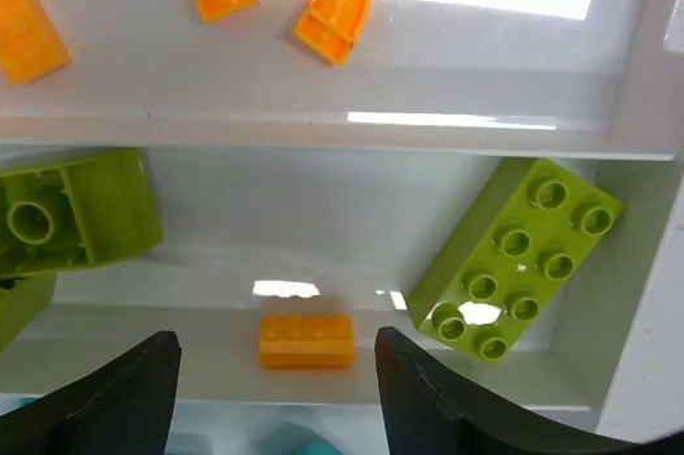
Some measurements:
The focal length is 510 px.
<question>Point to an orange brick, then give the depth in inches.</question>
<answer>(305, 339), 6.7 inches</answer>
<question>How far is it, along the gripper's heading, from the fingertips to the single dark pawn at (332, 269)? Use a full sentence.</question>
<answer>I'd need a view that shows the single dark pawn, and this one doesn't.</answer>
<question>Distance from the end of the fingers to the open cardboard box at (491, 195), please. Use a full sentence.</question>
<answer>I'd need a view that shows the open cardboard box, and this one doesn't.</answer>
